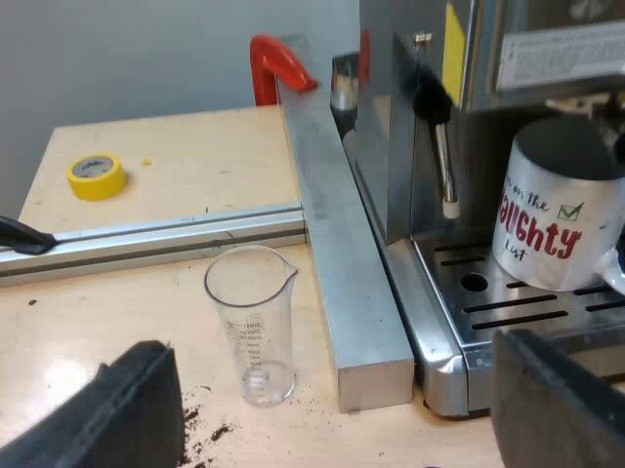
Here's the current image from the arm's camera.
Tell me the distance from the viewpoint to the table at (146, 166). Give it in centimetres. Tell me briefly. 67.4 cm from the camera.
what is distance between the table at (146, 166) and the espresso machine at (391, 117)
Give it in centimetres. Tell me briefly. It's about 36.3 cm.
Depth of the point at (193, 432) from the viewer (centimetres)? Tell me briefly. Around 41.9 cm.
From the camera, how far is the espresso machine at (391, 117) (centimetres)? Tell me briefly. 40.6 cm.
